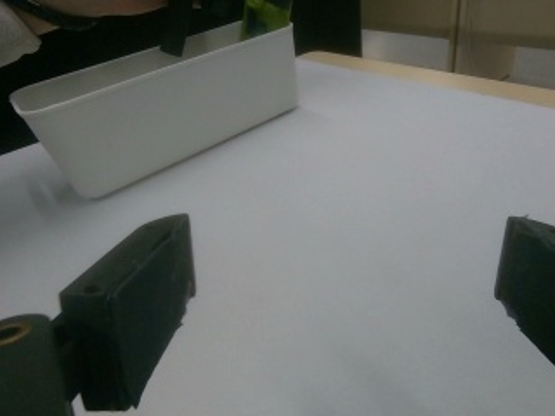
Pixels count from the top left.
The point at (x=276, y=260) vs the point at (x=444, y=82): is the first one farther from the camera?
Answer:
No.
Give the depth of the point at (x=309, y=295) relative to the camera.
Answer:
9.2 inches.
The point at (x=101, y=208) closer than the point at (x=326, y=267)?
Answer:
No.
